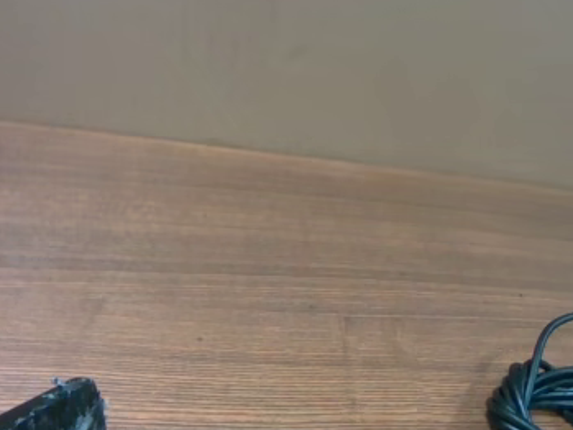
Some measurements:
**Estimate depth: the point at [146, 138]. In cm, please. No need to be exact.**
61 centimeters

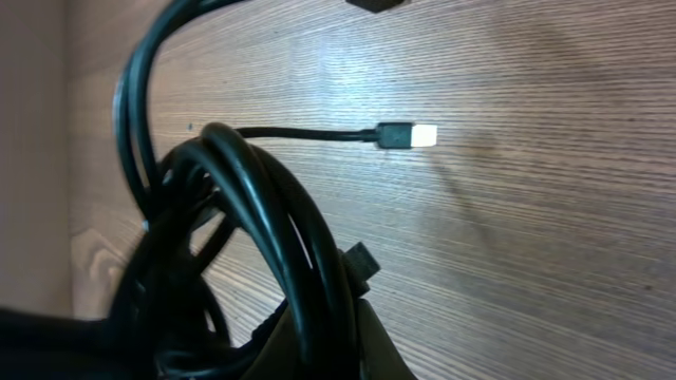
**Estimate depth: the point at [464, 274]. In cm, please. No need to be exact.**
22 centimeters

